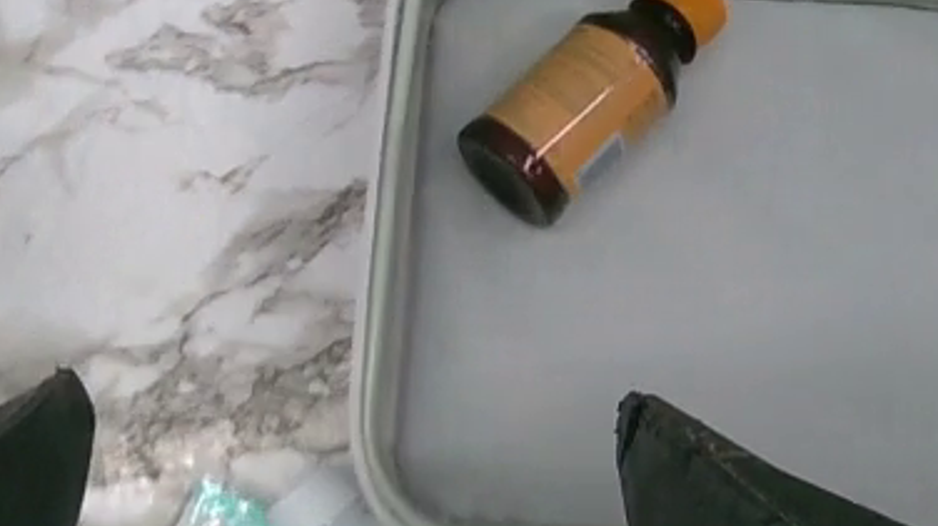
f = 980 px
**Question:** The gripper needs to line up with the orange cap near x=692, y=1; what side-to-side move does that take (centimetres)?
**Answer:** 11.4 centimeters right

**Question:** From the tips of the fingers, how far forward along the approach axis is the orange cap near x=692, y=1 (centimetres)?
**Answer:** Approx. 21.1 centimeters

